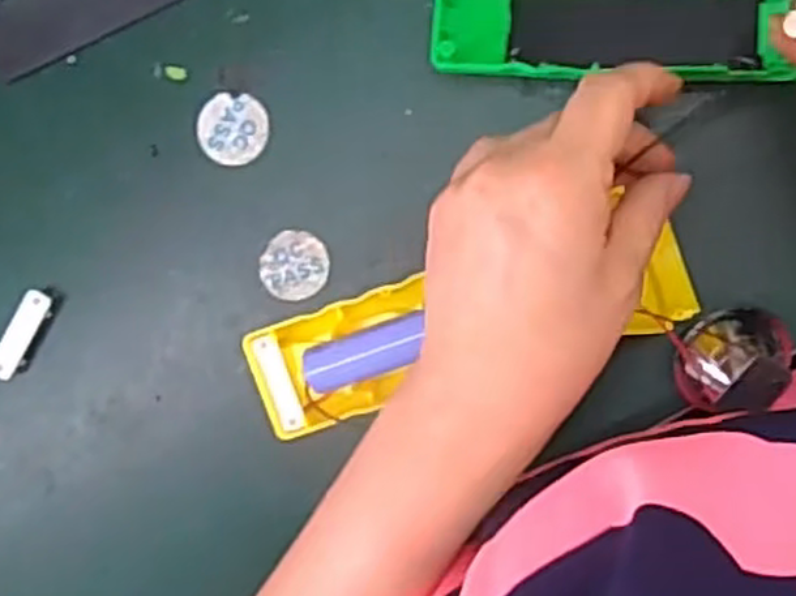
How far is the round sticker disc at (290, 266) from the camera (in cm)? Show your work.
Edge pixels: (294, 230), (294, 303)
Physical span ≈ 2.8 cm
Apparent span = 303 − 230 = 73 px
Focal length ≈ 960 px
Distance from the camera = focal length × physical span ÷ apparent span = 960 × 2.8 ÷ 73 = 36.8 cm
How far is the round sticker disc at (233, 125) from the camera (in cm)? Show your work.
Edge pixels: (233, 92), (233, 169)
Physical span ≈ 2.9 cm
Apparent span = 169 − 92 = 77 px
Distance from the camera = focal length × physical span ÷ apparent span = 960 × 2.9 ÷ 77 = 36.2 cm
